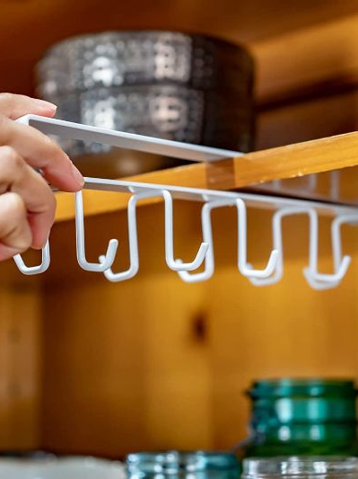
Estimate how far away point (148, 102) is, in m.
1.000
